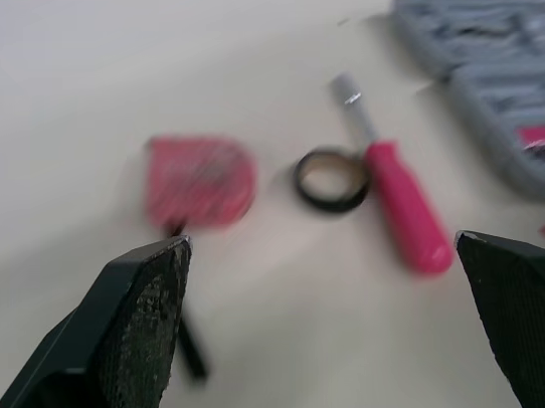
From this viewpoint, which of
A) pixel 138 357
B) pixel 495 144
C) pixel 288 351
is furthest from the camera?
pixel 495 144

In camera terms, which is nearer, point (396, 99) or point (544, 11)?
point (396, 99)

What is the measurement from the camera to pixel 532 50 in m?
0.312

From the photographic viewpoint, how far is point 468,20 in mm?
343

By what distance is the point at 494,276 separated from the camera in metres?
0.084

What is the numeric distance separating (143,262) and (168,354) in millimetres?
24

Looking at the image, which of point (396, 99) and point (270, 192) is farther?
point (396, 99)

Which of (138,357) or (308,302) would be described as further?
(308,302)

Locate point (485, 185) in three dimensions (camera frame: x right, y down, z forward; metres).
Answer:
(0.113, -0.010, 0.207)

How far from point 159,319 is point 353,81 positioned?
8.94 inches

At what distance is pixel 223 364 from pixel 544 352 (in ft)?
0.337

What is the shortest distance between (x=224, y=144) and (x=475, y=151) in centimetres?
14.2

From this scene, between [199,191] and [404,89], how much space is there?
0.526 feet

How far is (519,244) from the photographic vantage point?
8.1 centimetres

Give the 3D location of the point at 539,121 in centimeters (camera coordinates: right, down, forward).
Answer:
(16.2, -5.0, 23.5)

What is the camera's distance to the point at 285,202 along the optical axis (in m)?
0.195

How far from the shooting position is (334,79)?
10.52 inches

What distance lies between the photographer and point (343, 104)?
0.813ft

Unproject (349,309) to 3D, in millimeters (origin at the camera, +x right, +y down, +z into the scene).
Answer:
(31, 42, 159)

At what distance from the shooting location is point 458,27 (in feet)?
1.087

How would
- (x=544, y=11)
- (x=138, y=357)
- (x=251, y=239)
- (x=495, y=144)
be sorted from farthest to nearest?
(x=544, y=11)
(x=495, y=144)
(x=251, y=239)
(x=138, y=357)

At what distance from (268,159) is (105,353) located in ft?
0.531

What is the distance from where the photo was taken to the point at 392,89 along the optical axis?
263 millimetres
